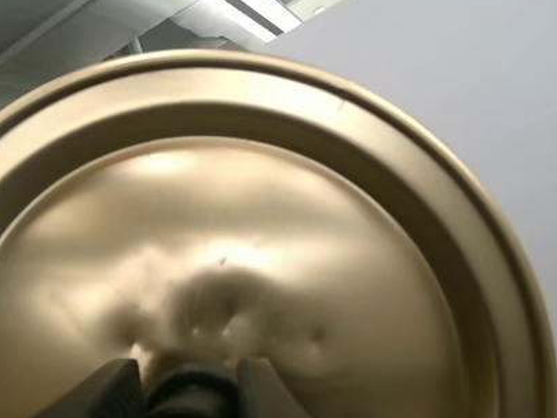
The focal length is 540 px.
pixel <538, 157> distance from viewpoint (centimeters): 47.6
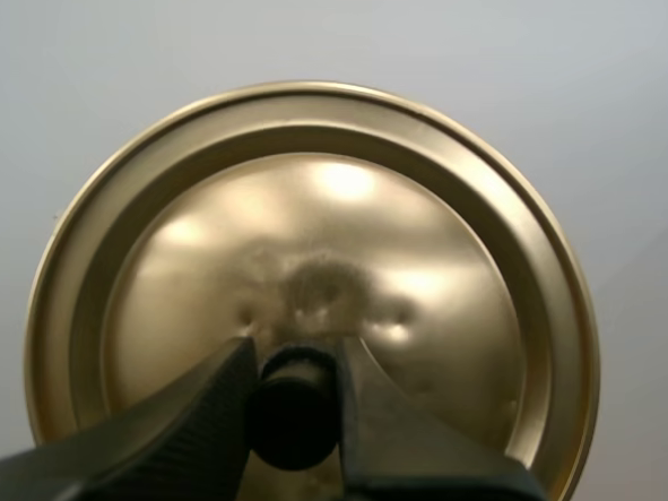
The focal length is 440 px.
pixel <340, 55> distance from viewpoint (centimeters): 46.2
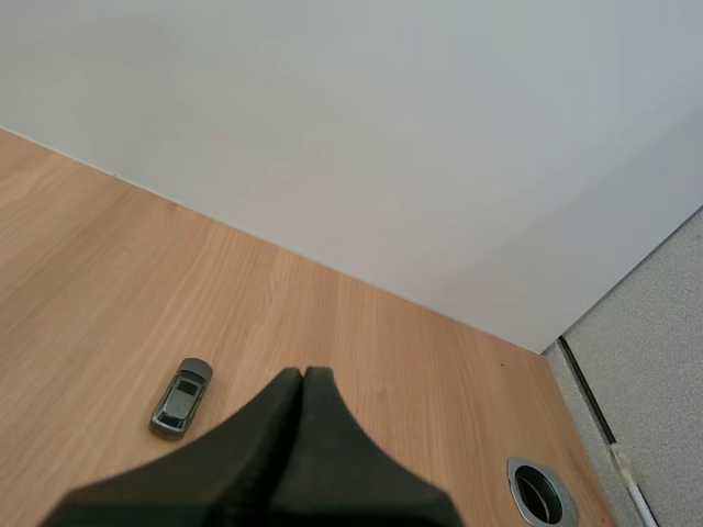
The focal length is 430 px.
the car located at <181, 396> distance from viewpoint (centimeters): 30.3
